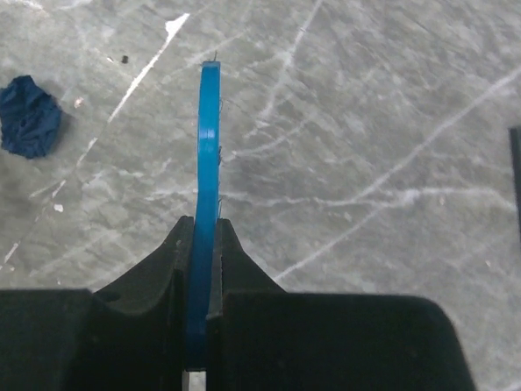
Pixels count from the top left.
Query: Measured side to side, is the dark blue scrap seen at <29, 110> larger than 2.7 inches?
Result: no
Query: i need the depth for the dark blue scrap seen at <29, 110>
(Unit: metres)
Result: 0.263 metres
